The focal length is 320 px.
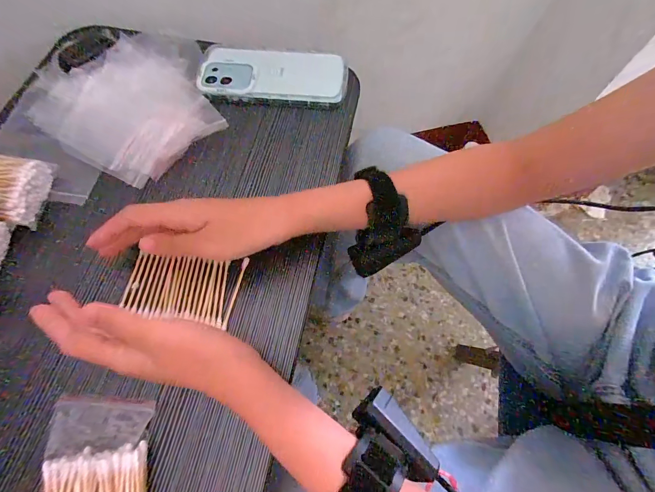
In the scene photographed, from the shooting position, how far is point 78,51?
35.6 centimetres

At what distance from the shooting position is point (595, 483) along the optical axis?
27.0 centimetres

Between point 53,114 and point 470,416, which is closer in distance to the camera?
point 53,114

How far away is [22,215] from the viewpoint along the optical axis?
28.6cm

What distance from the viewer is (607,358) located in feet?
1.009

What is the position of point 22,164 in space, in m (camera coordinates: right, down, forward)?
(-0.277, -0.074, 0.291)

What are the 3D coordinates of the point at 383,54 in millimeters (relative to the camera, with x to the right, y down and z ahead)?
(104, -354, 592)

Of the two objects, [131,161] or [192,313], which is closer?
[192,313]

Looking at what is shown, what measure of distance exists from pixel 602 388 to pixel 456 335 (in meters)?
0.450

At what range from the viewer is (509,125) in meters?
0.762

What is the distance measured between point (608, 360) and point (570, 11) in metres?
0.590

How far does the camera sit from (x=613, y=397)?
11.28 inches

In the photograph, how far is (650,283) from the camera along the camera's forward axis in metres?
0.330

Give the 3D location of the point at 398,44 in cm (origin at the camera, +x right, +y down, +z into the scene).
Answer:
(12.7, -36.1, 57.3)

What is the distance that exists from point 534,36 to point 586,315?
53.4 cm

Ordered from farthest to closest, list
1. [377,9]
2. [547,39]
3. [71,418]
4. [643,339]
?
[547,39] > [377,9] > [643,339] > [71,418]

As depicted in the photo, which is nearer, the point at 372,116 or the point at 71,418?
the point at 71,418

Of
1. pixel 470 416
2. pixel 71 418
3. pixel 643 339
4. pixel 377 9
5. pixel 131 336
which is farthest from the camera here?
pixel 470 416

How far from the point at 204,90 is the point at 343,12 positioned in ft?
0.974

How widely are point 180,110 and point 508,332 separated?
1.411ft

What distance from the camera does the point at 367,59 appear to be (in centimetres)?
60.2

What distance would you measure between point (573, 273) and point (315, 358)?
52.7 cm

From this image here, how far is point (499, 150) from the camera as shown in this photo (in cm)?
28.5
